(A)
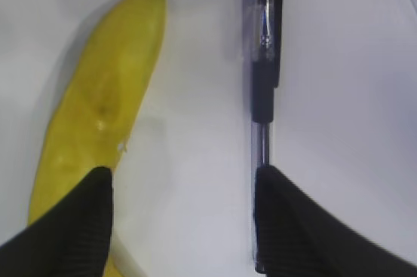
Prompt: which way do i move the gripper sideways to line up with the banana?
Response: left

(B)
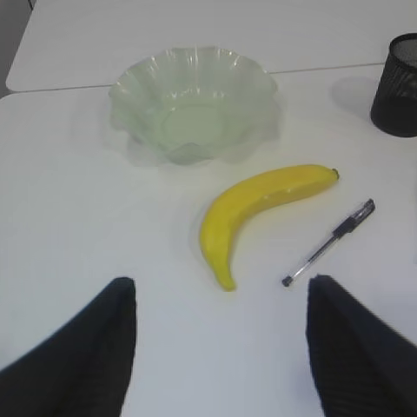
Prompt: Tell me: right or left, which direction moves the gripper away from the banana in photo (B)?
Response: left

